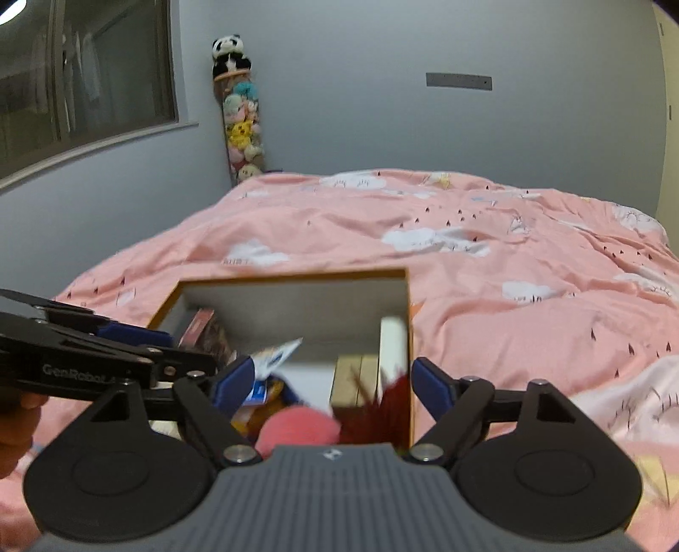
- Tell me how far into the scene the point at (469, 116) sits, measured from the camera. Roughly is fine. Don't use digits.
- one hundred seventy-one centimetres
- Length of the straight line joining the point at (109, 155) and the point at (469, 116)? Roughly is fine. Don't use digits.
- two hundred fourteen centimetres
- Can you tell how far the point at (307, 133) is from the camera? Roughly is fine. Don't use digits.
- two hundred nine centimetres
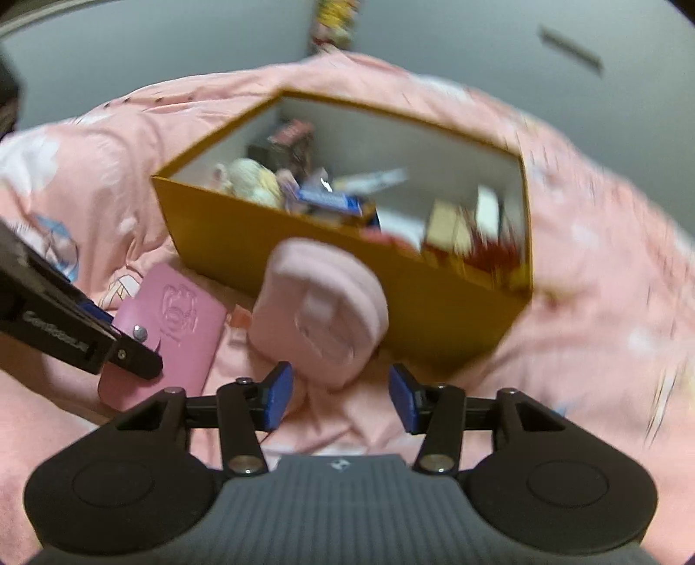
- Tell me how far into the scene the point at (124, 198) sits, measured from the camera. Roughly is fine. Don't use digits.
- twenty-seven centimetres
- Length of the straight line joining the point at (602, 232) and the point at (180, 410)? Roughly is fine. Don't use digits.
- seventy-seven centimetres
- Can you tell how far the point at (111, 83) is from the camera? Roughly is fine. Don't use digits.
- ninety-one centimetres
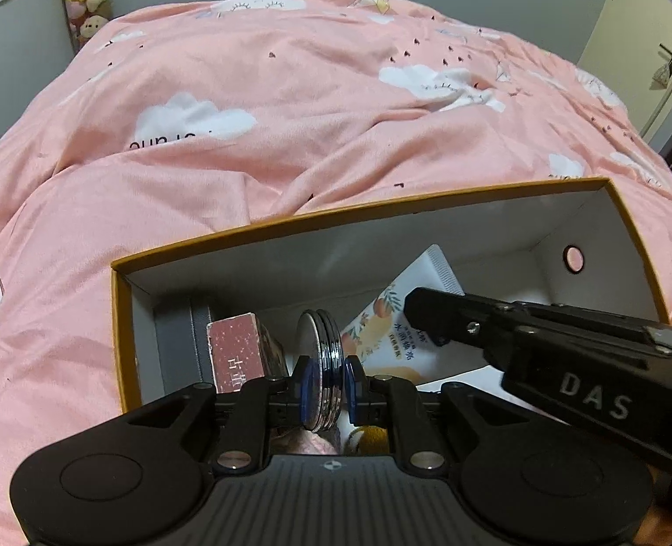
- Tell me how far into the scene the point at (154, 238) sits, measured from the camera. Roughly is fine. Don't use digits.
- twenty-two centimetres
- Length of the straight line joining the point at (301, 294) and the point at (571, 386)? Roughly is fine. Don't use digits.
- seventeen centimetres
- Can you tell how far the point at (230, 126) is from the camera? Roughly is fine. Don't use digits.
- thirty-one centimetres
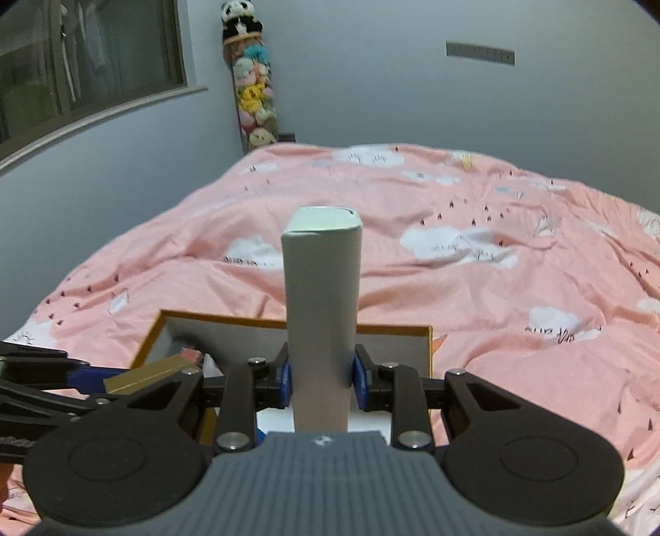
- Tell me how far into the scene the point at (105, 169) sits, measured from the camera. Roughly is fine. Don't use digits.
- one hundred nineteen centimetres
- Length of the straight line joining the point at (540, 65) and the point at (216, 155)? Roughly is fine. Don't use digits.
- two hundred twenty-three centimetres
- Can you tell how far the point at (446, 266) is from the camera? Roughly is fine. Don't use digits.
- forty-eight centimetres
